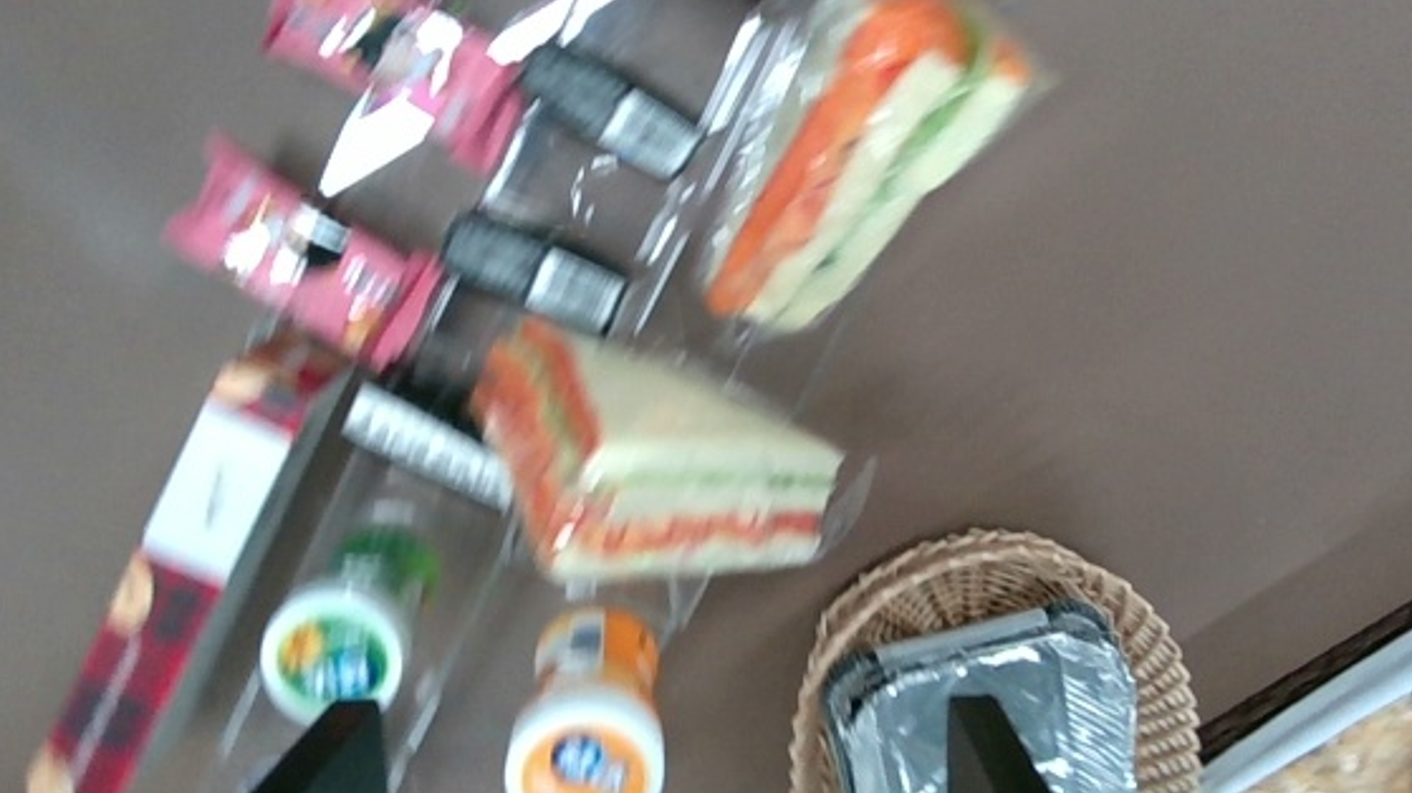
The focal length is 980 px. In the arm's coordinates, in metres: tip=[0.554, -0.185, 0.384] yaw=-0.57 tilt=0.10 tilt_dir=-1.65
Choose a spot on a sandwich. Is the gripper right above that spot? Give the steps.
Sandwich: pixel (650, 473)
Where the gripper would land: (683, 421)
Gap right in the image ≈ -0.010 m
Gap up in the image ≈ -0.008 m
Image right, in the arm's axes = (cos(yaw), sin(yaw)) = (cos(-0.57), sin(-0.57)) = (0.842, -0.540)
Image up, in the arm's axes = (-sin(yaw), cos(yaw)) = (0.540, 0.842)
Move = gap right × image right + gap up × image up = -0.010 × (0.842, -0.540) + (-0.008) × (0.540, 0.842) = (-0.013, -0.001) m
New position = tip + move = (0.554, -0.185) + (-0.013, -0.001) = (0.541, -0.186) m
Distance to move = √((-0.013)² + (-0.001)²) = 0.013 m
Lined up (within 0.02 m)? 0.013 < 0.02, so yes
